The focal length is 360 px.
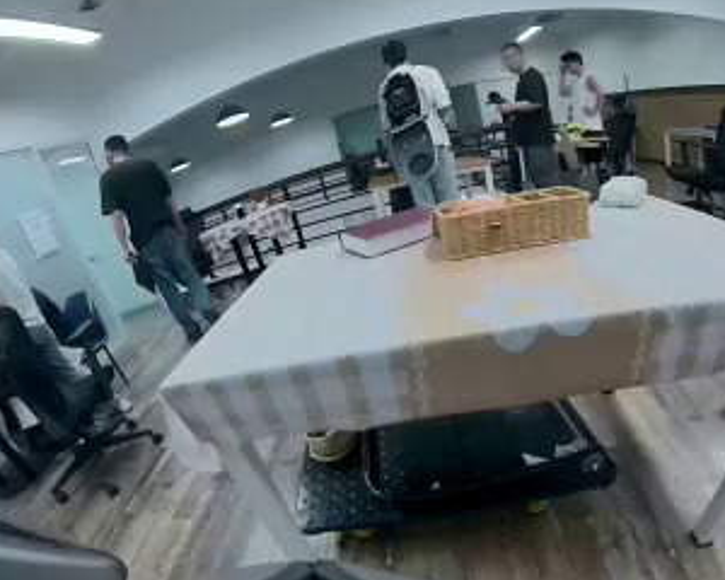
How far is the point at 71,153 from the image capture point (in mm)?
3578

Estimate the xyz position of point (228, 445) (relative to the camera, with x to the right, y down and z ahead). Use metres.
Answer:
(-0.233, 0.263, 0.563)

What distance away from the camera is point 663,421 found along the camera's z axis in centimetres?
111.0

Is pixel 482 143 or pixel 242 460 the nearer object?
pixel 242 460

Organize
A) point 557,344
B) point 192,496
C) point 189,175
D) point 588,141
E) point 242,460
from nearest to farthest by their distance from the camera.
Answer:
point 557,344
point 242,460
point 192,496
point 588,141
point 189,175

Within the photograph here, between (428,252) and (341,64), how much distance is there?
14.984 feet

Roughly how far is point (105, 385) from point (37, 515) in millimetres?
850

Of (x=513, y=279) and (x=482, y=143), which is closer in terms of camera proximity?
(x=513, y=279)

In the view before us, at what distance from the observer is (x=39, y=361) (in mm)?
1185

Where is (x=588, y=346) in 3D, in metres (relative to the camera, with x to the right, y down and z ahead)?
(0.302, 0.062, 0.451)

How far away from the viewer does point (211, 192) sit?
16.865 feet

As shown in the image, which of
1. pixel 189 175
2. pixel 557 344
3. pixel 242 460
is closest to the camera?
pixel 557 344

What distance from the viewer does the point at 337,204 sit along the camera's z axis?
175.75 inches

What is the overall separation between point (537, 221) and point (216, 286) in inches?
161.87

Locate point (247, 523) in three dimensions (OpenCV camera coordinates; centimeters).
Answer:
(-40.3, 81.1, 106.8)

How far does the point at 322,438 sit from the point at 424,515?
1.333 feet

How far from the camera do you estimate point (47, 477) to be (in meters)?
1.527

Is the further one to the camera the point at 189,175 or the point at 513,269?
the point at 189,175

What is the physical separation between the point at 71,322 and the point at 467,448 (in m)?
2.651

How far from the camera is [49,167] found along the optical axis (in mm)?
3249

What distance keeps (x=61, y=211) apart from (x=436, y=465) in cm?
431.5

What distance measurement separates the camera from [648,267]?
0.543 metres

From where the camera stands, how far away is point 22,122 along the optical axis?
9.365 feet
